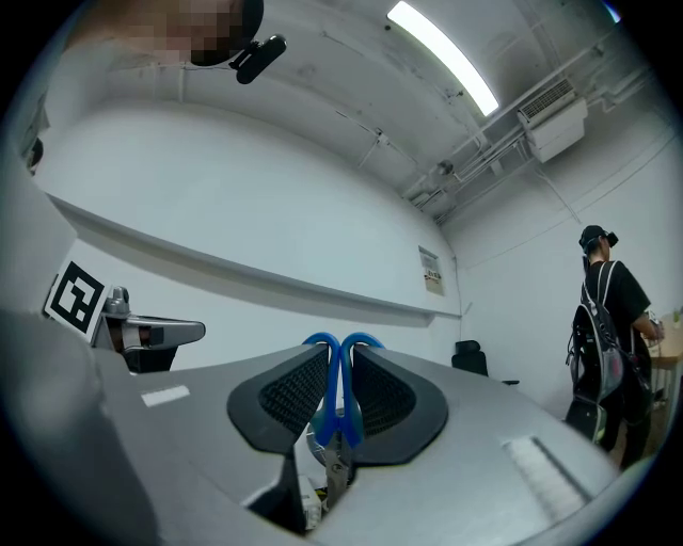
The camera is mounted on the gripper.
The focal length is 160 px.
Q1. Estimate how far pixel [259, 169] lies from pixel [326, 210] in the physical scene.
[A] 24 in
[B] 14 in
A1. [A] 24 in

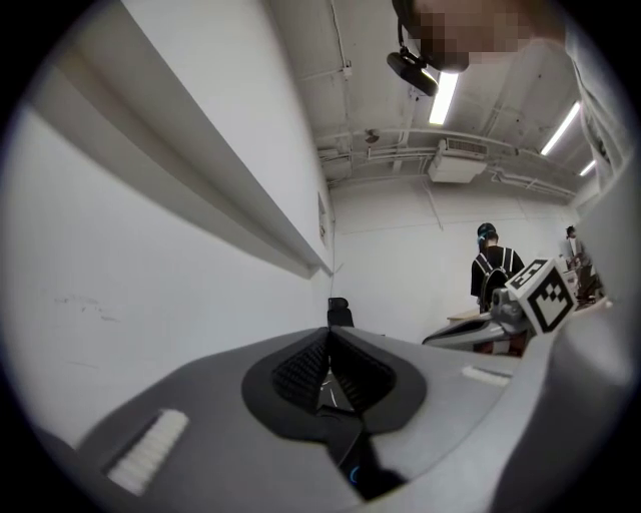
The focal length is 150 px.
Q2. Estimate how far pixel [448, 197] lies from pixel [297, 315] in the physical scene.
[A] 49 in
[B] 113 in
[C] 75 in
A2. [B] 113 in

